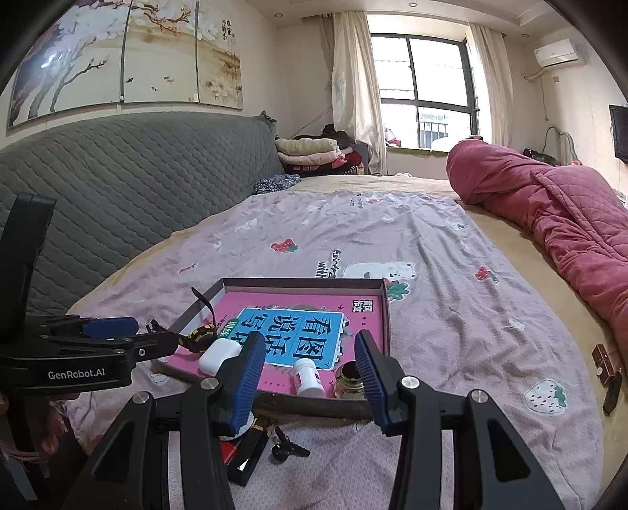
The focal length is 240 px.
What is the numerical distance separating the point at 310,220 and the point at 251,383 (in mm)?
699

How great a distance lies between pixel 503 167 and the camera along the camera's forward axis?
24.33 inches

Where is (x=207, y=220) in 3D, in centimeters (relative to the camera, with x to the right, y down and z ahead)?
(-45.4, -23.4, 96.0)

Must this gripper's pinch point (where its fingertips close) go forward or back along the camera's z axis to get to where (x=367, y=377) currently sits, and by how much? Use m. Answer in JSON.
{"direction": "back", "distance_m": 0.035}

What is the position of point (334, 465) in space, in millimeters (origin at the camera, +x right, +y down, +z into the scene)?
(20, 164, 158)

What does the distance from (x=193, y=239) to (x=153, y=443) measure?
0.746m

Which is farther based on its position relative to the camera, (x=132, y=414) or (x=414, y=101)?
(x=414, y=101)

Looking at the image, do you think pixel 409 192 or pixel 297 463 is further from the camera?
pixel 409 192

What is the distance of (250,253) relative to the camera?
0.602 meters

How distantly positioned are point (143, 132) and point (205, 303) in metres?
0.851

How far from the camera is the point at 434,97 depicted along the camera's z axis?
7.924 feet

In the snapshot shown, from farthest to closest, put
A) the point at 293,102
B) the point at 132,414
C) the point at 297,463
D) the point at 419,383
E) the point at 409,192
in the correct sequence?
the point at 293,102 > the point at 409,192 > the point at 297,463 > the point at 419,383 > the point at 132,414

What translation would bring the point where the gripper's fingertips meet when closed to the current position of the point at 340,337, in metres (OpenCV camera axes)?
(0.037, 0.048, 0.184)

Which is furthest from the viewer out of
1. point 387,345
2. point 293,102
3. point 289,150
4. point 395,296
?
point 293,102

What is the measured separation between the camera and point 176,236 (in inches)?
31.79

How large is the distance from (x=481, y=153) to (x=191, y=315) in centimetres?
106.6

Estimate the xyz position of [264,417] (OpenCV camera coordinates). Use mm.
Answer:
(-50, 151, 220)

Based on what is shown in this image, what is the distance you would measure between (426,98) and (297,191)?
2.915 metres

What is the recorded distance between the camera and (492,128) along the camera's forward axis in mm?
1811

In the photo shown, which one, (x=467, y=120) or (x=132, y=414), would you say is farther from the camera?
(x=467, y=120)

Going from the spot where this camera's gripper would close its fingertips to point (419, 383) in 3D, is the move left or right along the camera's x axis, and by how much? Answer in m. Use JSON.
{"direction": "right", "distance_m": 0.038}

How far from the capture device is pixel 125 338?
0.116 metres

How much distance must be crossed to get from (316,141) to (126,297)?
184.0 cm

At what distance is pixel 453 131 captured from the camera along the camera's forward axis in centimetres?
265.7

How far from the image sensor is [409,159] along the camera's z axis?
8.194 feet

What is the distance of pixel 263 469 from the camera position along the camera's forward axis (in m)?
0.169

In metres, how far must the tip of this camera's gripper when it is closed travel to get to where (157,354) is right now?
0.112
